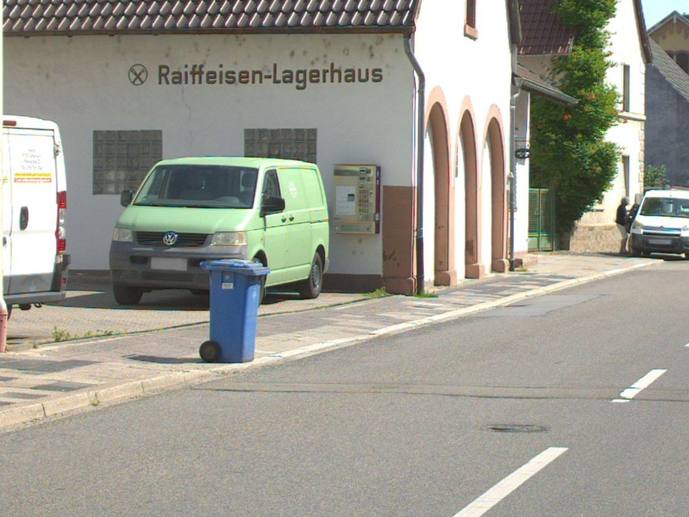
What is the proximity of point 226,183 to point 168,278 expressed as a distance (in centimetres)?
392

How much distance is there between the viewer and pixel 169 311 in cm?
2664

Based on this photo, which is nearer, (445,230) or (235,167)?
(235,167)

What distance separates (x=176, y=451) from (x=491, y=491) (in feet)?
8.23

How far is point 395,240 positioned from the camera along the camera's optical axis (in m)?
32.6

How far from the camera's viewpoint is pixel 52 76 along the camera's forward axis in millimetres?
34759

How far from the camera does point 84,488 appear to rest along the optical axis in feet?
37.2

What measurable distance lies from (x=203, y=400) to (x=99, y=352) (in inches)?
144

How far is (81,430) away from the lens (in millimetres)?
14128

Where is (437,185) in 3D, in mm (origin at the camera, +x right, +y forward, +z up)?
(1396, 32492, 1089)

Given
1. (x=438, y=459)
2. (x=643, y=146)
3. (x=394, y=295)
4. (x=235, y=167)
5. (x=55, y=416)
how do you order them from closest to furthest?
1. (x=438, y=459)
2. (x=55, y=416)
3. (x=235, y=167)
4. (x=394, y=295)
5. (x=643, y=146)

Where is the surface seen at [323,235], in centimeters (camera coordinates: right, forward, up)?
(-29, 3001, 32)

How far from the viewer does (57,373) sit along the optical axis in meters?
17.3

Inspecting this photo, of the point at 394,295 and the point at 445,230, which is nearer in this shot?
the point at 394,295

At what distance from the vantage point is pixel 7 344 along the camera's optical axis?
18768mm

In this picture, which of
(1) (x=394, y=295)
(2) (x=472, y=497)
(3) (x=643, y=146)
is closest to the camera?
(2) (x=472, y=497)

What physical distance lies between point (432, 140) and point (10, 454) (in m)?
20.1

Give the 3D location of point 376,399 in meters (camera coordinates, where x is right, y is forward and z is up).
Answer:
(0.25, 16.36, -1.06)

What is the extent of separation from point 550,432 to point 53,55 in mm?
21889

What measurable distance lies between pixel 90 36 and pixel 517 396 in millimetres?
18398

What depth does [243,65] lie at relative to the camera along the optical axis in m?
33.5

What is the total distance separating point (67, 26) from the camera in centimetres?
3365
